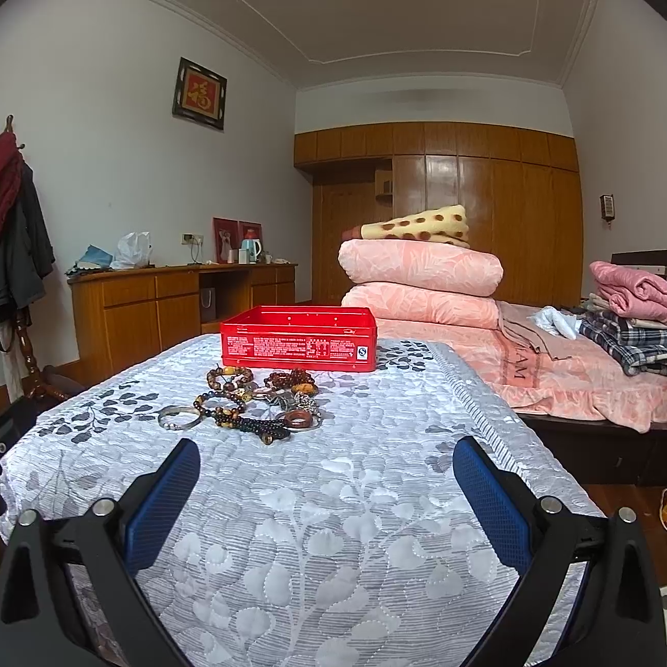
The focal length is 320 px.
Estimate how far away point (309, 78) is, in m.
3.07
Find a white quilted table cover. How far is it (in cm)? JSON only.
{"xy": [326, 513], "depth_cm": 18.6}
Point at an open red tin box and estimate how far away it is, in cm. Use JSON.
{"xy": [298, 338], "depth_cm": 46.7}
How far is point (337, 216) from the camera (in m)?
4.23
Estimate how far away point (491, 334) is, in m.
1.02
